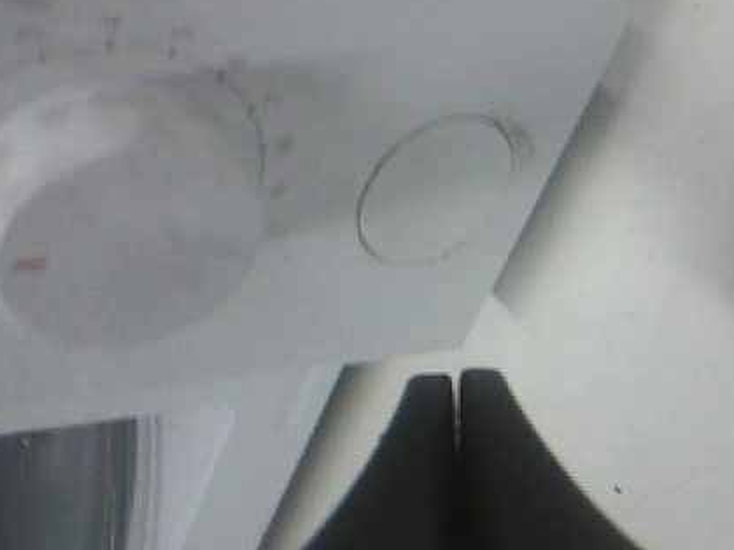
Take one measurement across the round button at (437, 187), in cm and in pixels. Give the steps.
Real size ≈ 3.5 cm
Opposite edges: (371, 254), (500, 125)
Size in pixels = √((500 − 371)² + (254 − 125)²) = 182 px
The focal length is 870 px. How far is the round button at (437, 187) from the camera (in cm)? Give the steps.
Distance = focal length × real size ÷ size in pixels = 870 × 3.5 ÷ 182 = 16.7 cm
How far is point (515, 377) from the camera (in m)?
0.209
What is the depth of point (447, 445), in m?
0.103
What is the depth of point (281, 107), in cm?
13.5
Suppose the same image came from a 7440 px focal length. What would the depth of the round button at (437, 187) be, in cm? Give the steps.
Distance = focal length × real size ÷ size in pixels = 7440 × 3.5 ÷ 182 = 143.1 cm
